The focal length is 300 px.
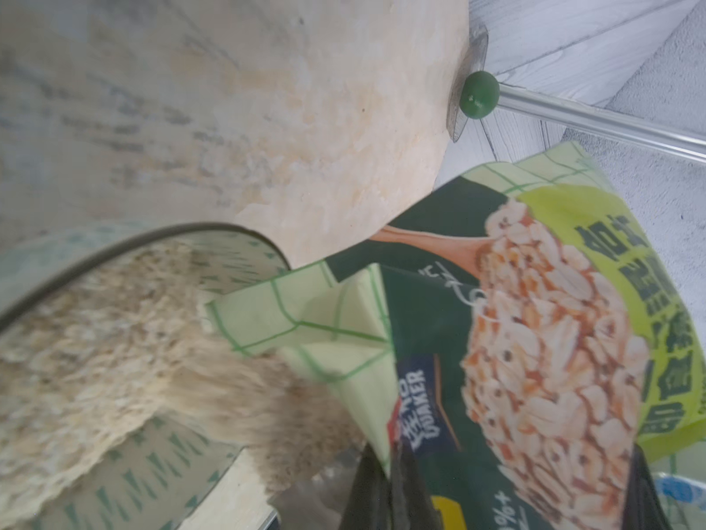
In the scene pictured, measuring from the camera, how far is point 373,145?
11.75 inches

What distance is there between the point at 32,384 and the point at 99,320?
1.7 centimetres

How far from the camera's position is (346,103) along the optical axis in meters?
0.230

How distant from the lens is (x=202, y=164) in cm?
14.4

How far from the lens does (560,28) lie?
40.7cm

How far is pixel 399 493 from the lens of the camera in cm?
6.5

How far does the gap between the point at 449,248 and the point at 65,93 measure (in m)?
0.131

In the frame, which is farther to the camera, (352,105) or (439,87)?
(439,87)

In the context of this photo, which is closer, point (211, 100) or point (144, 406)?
point (144, 406)

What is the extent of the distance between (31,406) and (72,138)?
0.243 ft

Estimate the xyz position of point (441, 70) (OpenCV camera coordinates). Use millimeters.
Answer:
(121, -246, 404)

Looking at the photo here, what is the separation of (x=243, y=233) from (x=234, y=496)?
317mm

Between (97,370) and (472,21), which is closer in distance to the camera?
(97,370)

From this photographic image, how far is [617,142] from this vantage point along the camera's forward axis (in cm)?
48.8

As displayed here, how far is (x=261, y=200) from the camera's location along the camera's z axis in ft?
0.609

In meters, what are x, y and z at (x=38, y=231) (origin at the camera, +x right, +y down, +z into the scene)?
(-0.098, -0.010, 0.102)

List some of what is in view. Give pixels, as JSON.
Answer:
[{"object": "breakfast bowl", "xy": [82, 258]}]

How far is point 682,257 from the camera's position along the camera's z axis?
0.475 metres
